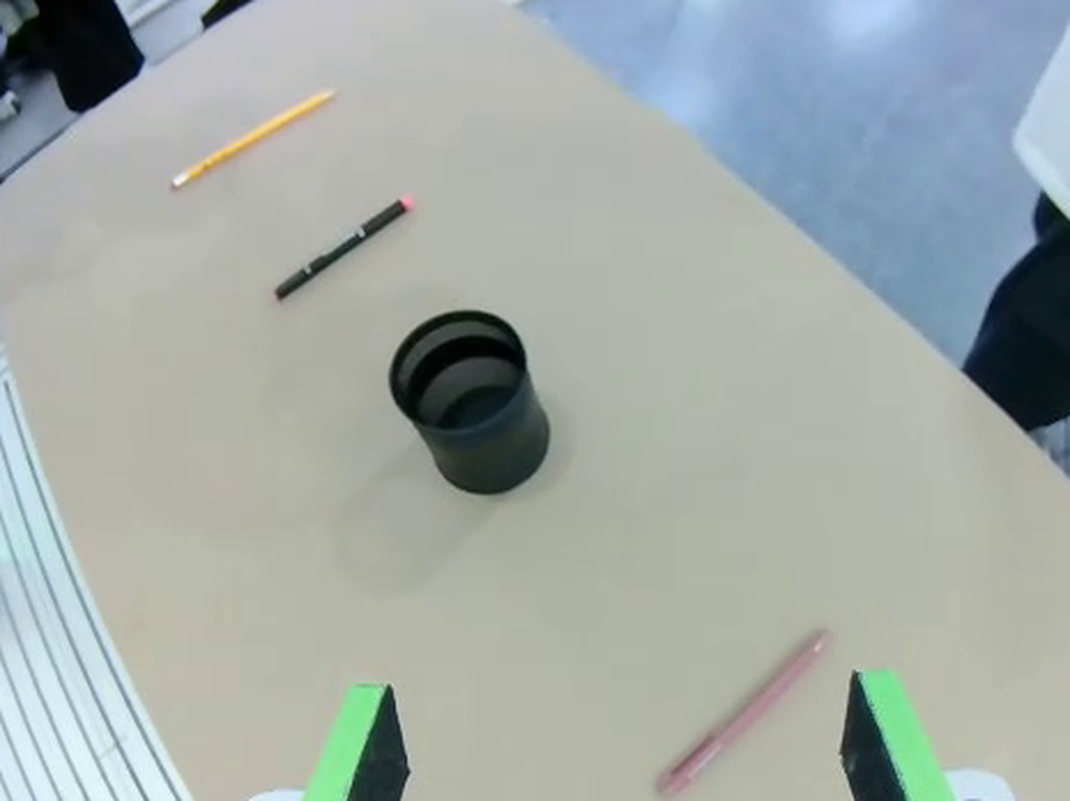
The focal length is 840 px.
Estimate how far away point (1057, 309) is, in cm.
80.7
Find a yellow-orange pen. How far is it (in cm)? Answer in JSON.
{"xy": [279, 120], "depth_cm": 71.2}
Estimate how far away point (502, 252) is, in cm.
63.0
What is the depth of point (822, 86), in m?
1.929
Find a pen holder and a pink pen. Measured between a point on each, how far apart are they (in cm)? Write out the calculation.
Pen holder: at (459, 371), depth: about 54.0 cm
Pink pen: at (679, 776), depth: about 46.7 cm
Gap across the image: about 28.1 cm
Depth gap = 54.0 - 46.7 = 7.3 cm
Straight-line distance = sqrt(gap across the image^2 + depth gap^2) = sqrt(28.1^2 + 7.3^2) = 29.0 cm
